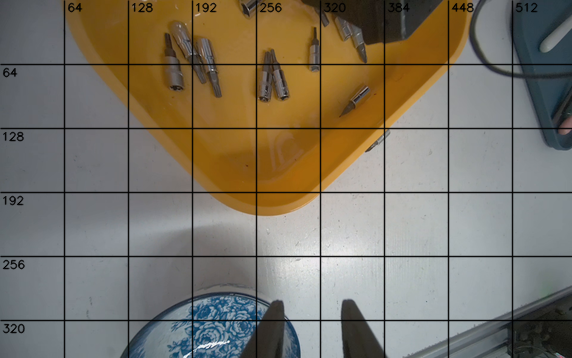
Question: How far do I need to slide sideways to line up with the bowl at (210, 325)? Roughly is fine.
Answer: I'd say 7 centimetres left.

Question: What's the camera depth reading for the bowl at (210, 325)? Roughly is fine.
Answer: About 17 centimetres from the camera.

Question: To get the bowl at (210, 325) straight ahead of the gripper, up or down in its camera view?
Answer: In the picture, down.

